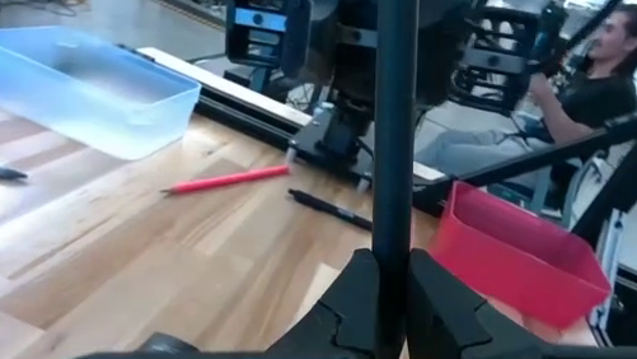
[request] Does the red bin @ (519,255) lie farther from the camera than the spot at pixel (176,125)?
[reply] No
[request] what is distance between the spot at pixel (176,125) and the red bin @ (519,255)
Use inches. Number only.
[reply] 16.1
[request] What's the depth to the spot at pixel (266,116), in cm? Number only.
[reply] 64.9
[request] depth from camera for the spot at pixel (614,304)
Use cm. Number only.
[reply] 54.0
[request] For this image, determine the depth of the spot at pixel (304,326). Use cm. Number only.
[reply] 6.6
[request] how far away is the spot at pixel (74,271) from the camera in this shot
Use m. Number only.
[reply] 0.304
